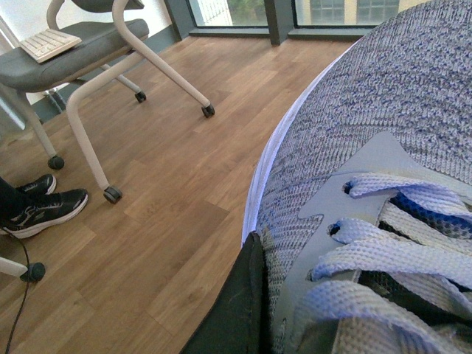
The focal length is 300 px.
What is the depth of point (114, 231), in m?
0.917
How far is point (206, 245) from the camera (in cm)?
78.7
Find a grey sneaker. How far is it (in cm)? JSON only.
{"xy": [383, 132], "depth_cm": 9.0}
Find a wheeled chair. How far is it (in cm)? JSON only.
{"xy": [110, 52], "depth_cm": 86.8}
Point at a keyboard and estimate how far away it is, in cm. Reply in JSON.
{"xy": [51, 44], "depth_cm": 85.3}
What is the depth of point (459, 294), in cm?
6.1
